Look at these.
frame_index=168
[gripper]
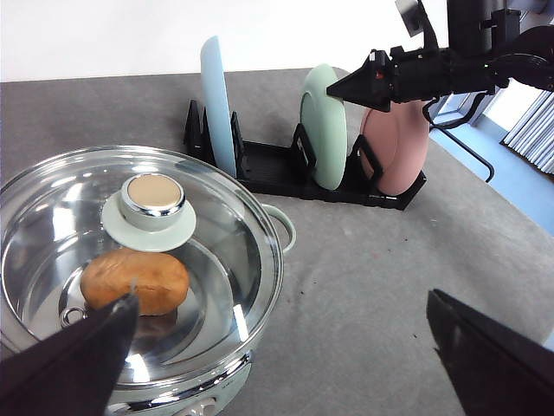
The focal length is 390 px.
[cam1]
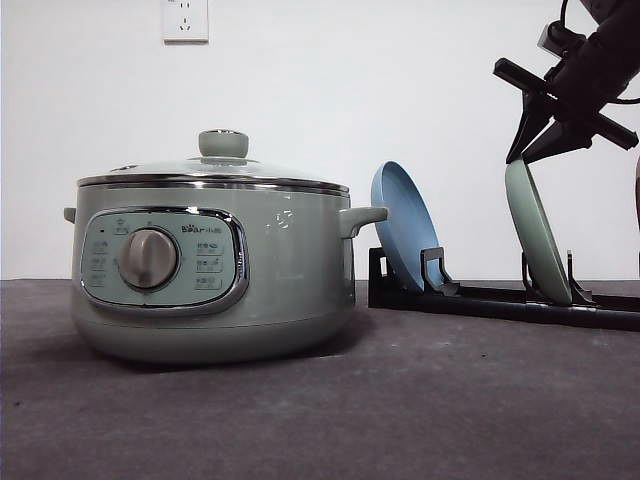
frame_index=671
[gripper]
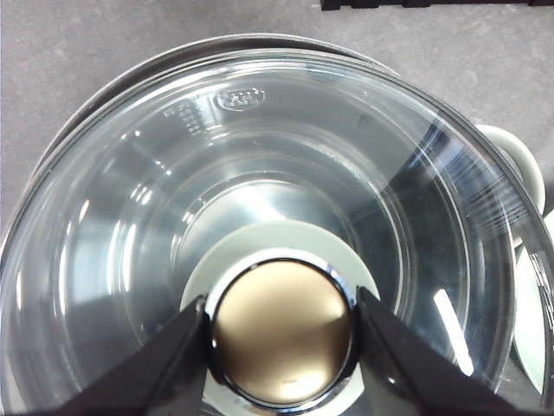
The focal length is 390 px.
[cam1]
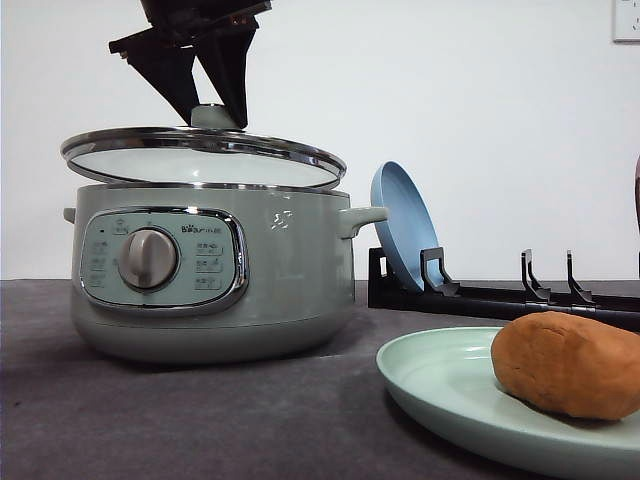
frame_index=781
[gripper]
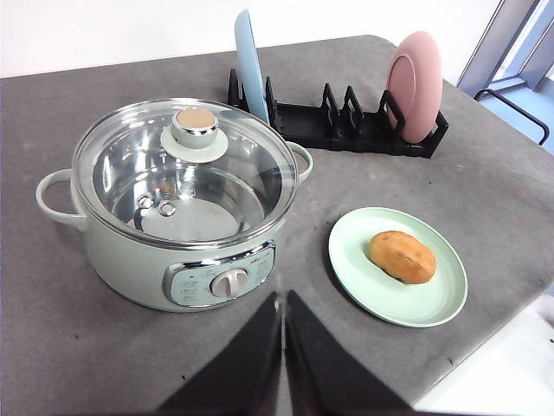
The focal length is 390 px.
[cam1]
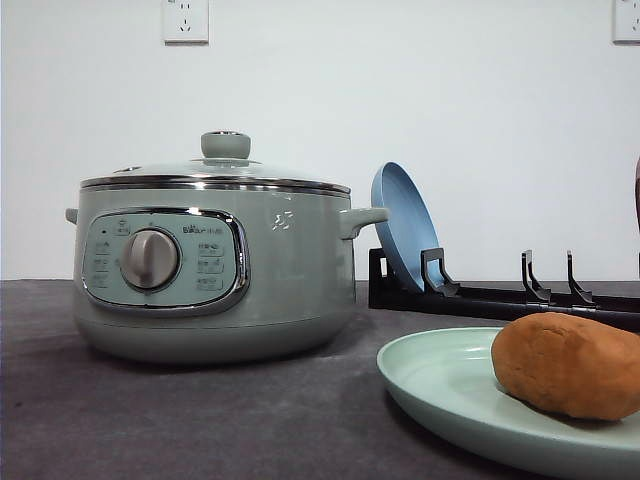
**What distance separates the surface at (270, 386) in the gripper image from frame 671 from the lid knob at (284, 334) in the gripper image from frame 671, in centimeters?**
Looks like 1.4 cm.

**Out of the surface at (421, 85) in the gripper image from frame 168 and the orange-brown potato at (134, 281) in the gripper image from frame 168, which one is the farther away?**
Probably the surface at (421, 85) in the gripper image from frame 168.

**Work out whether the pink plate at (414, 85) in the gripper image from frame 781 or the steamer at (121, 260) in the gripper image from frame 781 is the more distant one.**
The pink plate, I'd say.

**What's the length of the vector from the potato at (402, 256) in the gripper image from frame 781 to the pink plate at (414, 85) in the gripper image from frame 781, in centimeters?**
It comes to 31.8 cm.

